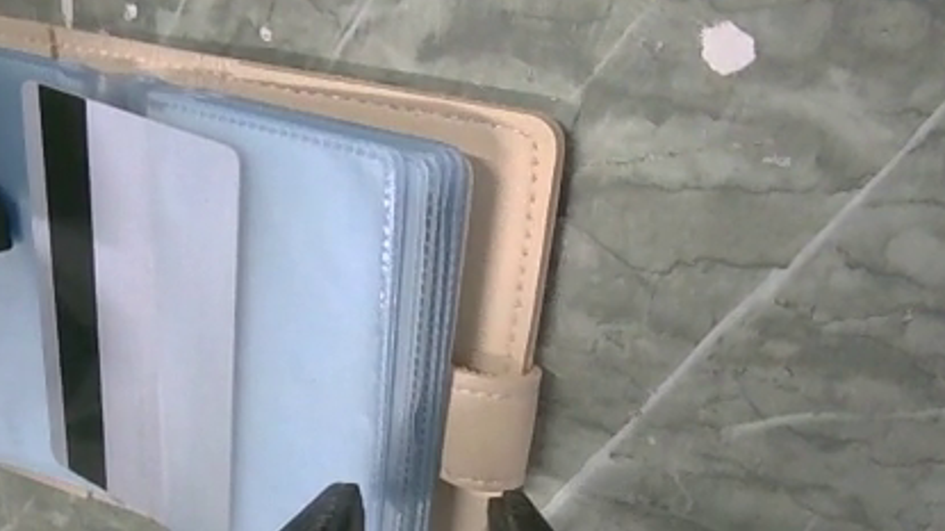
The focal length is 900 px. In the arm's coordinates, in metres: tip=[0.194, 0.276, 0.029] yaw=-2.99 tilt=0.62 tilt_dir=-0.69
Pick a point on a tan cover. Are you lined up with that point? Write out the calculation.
Tan cover: pixel (515, 146)
Spot straight below the gripper: (463, 473)
Error right in the picture ≈ 0.005 m
Error up in the picture ≈ 0.056 m
Picture right, in the arm's axes = (cos(yaw), sin(yaw)) = (cos(-2.99), sin(-2.99)) = (-0.989, -0.151)
Picture up, in the arm's axes = (-sin(yaw), cos(yaw)) = (0.151, -0.989)
Move = error right * picture right + error up * picture up = 0.005 * (-0.989, -0.151) + 0.056 * (0.151, -0.989) = (0.004, -0.056) m
Goal = tip + move = (0.194, 0.276) + (0.004, -0.056) = (0.198, 0.220) m
Length of the move = sqrt(0.004^2 + (-0.056)^2) = 0.056 m
Lined up (within 0.02 m)? 0.056 >= 0.02, so no
